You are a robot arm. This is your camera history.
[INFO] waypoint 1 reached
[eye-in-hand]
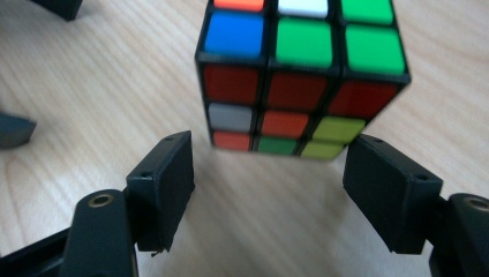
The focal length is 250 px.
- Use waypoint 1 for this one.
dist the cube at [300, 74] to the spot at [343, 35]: 0.7 in.
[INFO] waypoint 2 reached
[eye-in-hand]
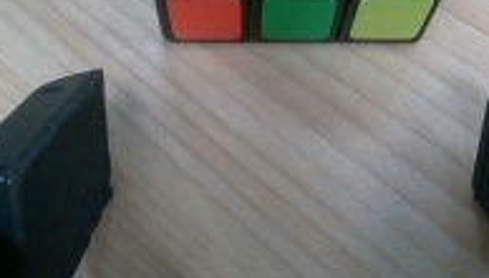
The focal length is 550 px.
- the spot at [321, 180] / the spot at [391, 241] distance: 0.6 in.
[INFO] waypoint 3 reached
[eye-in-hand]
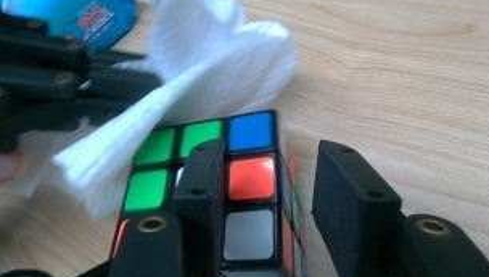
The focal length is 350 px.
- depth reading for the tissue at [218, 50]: 5.6 in.
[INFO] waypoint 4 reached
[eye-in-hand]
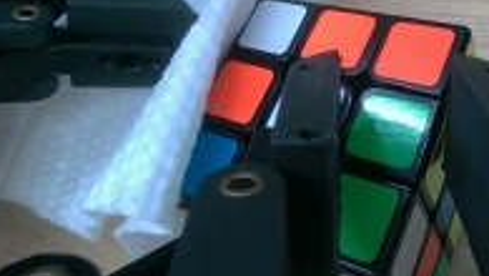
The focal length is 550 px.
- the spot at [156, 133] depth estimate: 3.9 in.
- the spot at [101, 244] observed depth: 7.7 in.
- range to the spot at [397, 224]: 3.4 in.
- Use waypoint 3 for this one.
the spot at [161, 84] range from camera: 5.2 in.
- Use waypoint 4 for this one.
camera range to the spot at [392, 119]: 3.6 in.
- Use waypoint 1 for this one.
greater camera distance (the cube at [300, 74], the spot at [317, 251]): The spot at [317, 251].
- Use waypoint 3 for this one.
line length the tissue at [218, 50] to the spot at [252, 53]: 0.7 in.
